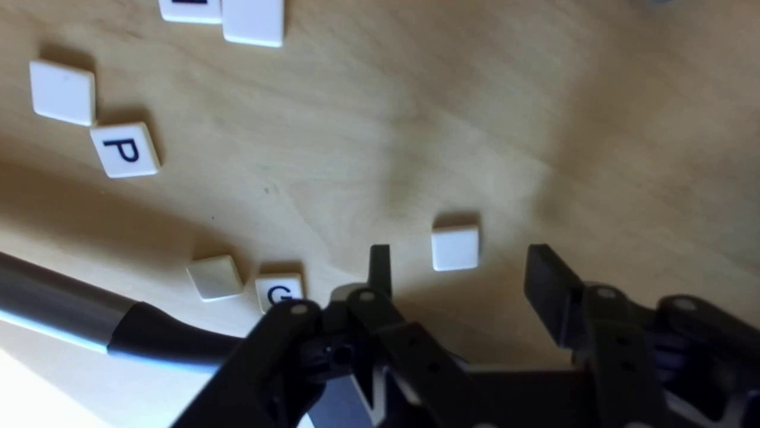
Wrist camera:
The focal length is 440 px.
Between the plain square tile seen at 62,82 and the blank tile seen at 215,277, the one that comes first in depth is the plain square tile.
